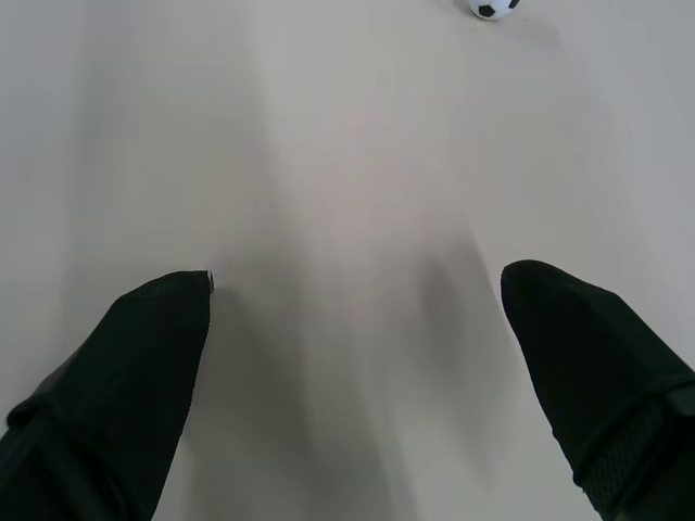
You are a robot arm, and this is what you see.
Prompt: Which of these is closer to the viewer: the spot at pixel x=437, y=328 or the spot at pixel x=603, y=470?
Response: The spot at pixel x=603, y=470

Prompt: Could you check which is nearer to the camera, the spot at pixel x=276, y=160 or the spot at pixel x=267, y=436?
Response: The spot at pixel x=267, y=436

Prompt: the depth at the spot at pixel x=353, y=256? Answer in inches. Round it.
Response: 4 inches

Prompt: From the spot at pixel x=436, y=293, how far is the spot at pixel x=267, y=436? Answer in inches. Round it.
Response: 2 inches

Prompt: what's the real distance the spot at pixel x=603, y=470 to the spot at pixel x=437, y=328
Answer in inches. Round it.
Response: 2 inches

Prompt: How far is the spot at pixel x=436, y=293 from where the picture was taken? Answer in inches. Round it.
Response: 4 inches

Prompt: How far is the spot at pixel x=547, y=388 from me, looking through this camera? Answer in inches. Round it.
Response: 3 inches

